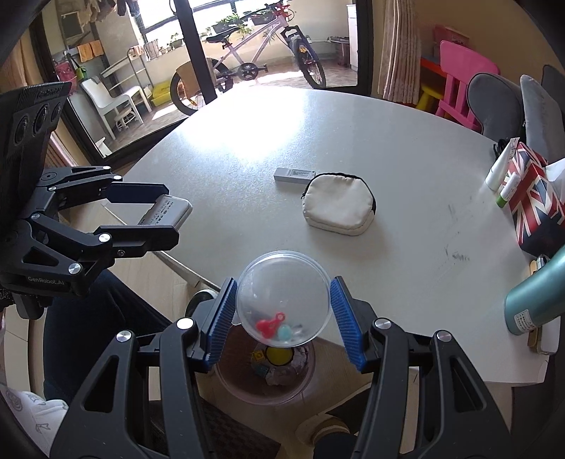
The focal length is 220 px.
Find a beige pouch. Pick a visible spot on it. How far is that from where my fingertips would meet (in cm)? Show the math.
Where the fingertips would meet: pixel (284, 288), depth ≈ 12.9 cm
Beige pouch: pixel (338, 203), depth ≈ 24.0 cm
Ahead = object depth − fingertip depth = 24.0 − 12.9 = 11.1 cm
Right of the fingertips ≈ 6.2 cm
Down from the fingertips ≈ -6.6 cm
Straight-line distance = √(ahead² + right² + down²) = √(11.1² + 6.2² + (-6.6)²) = 14.3 cm
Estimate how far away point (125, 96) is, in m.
1.568
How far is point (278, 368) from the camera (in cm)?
51.4
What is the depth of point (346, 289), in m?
0.102
